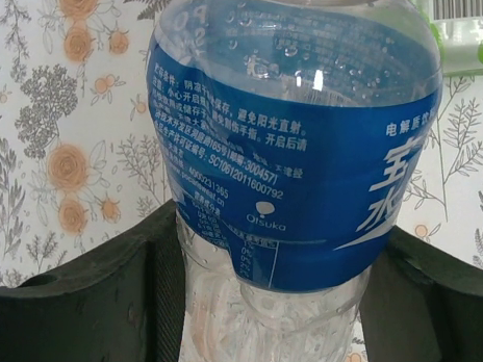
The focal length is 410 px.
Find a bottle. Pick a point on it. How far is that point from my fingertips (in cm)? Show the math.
Where the fingertips would meet: pixel (271, 205), depth ≈ 14.9 cm
Bottle: pixel (294, 103), depth ≈ 6.3 cm
Ahead = object depth - fingertip depth = 6.3 - 14.9 = -8.6 cm
Right of the fingertips ≈ 0.3 cm
Down from the fingertips ≈ -2.7 cm
Distance = sqrt(ahead^2 + right^2 + down^2) = sqrt((-8.6)^2 + 0.3^2 + (-2.7)^2) = 9.0 cm
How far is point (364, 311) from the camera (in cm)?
11.8
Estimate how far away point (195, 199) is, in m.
0.09
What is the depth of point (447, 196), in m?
0.28
